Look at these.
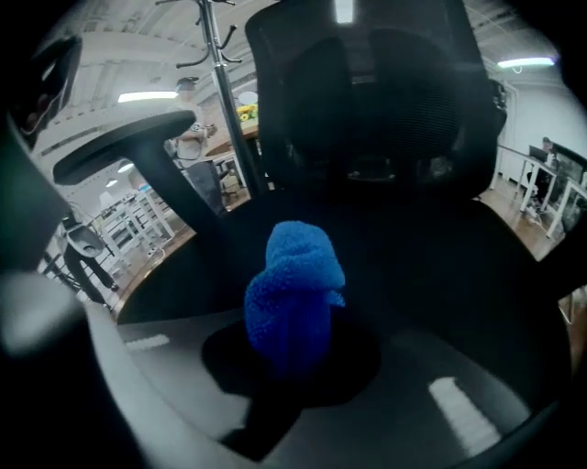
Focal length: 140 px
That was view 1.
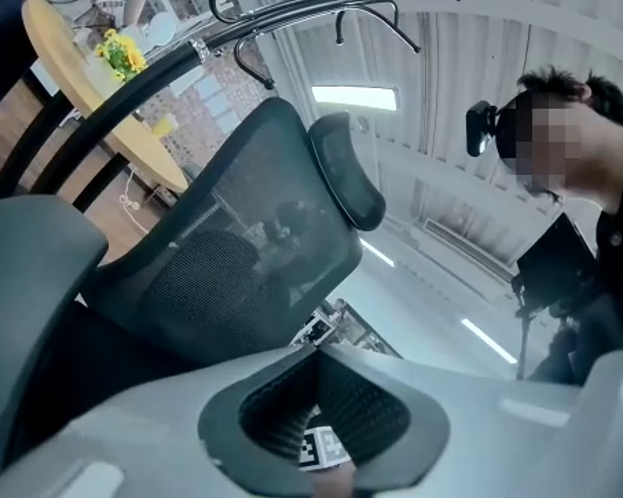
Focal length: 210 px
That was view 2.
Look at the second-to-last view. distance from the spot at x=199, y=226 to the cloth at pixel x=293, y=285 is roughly 0.25 m
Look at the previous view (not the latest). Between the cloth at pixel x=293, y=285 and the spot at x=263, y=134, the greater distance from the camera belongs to the spot at x=263, y=134.
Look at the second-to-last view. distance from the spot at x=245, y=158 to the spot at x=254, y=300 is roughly 0.49 m
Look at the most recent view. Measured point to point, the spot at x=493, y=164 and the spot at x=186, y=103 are 3.30 m apart.
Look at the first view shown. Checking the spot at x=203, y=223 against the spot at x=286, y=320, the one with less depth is the spot at x=286, y=320.
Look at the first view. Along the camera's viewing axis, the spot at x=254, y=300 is 0.06 m out.
